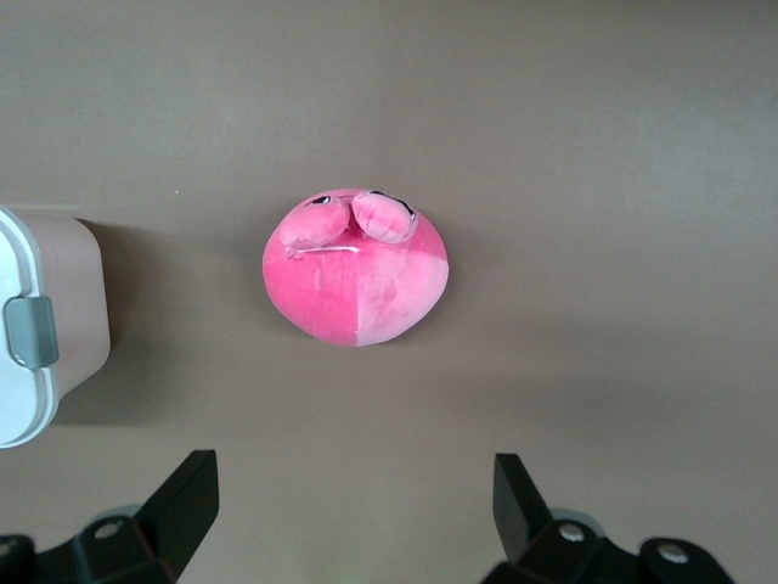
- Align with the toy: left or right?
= left
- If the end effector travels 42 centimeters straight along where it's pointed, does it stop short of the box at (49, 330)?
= No.
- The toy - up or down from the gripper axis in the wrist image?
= up
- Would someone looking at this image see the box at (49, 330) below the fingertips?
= No.
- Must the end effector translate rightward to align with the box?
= No.
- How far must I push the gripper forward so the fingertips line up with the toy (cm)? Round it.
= 25
